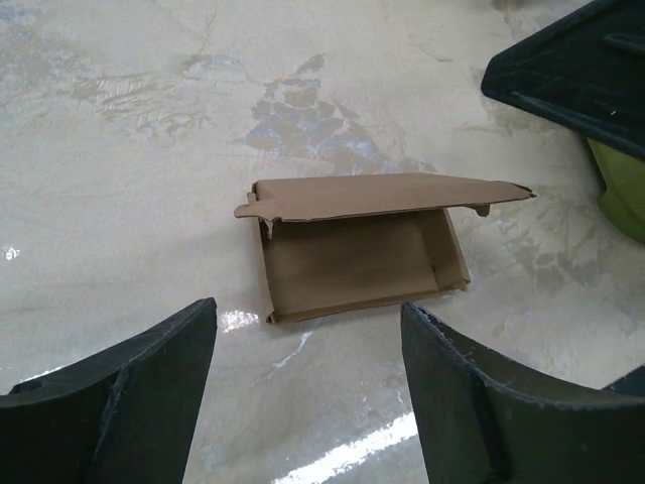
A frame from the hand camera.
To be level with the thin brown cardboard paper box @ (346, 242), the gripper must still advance 11.0 centimetres.
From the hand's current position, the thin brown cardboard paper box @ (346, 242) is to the right.
